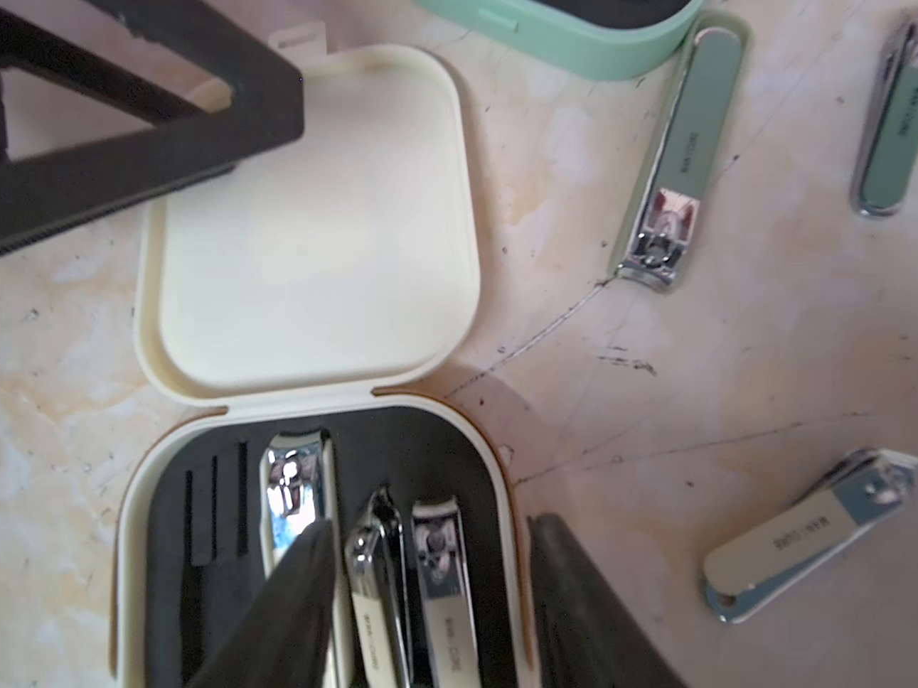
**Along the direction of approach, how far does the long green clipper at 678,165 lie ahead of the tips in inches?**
3.0 inches ahead.

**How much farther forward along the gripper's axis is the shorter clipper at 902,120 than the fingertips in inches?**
3.2 inches more.

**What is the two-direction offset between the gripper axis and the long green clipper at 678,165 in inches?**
Correction is 2.9 inches to the right and 2.2 inches up.

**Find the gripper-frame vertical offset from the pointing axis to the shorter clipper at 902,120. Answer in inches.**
In the tool frame, the vertical correction needed to align with the shorter clipper at 902,120 is 2.7 inches up.

